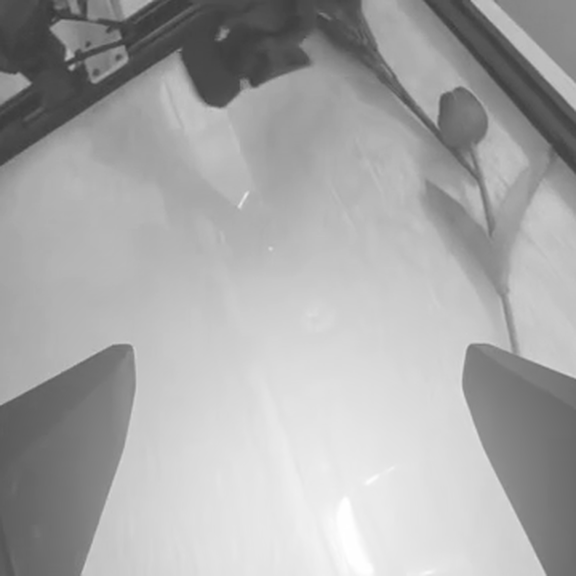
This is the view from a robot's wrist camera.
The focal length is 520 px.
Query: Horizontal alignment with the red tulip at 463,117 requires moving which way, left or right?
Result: right
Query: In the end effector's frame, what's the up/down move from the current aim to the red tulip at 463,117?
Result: up 0.036 m
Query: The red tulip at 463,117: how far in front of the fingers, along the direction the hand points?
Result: 0.303 m
